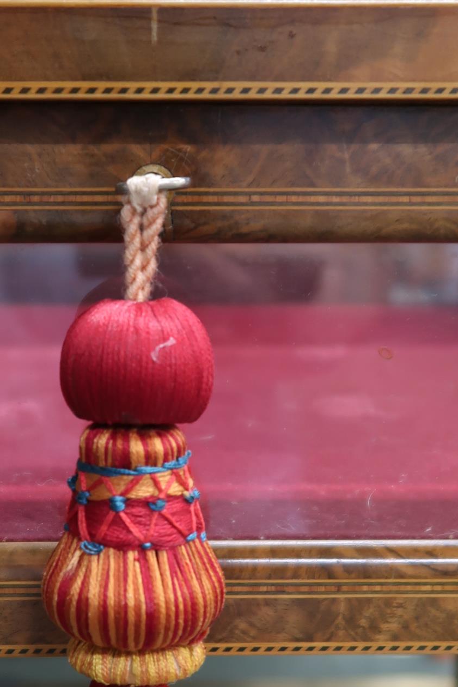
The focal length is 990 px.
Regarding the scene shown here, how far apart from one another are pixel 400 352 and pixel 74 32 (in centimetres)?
19

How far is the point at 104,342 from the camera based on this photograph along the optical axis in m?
0.32

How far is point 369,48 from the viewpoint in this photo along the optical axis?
13.7 inches

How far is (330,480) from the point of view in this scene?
39 cm

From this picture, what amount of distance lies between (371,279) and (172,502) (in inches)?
5.3

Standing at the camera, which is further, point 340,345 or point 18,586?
point 340,345

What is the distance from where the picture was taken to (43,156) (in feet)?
1.15

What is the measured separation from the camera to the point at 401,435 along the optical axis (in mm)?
421

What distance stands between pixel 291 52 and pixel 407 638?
0.22 metres

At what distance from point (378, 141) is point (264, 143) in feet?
0.13

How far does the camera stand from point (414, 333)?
41 cm

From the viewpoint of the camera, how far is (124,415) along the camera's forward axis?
32cm

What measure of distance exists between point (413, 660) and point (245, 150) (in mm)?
1009

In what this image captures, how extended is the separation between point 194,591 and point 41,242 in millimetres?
141

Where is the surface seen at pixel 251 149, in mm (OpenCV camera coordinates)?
(8, -68, 358)

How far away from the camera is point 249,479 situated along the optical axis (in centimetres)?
40

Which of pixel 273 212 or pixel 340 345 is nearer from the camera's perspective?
pixel 273 212

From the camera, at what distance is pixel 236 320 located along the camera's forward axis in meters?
0.41

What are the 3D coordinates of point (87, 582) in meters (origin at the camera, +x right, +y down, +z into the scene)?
(-0.05, 0.08, 0.31)

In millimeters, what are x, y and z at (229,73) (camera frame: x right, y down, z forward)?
(0, -91, 345)
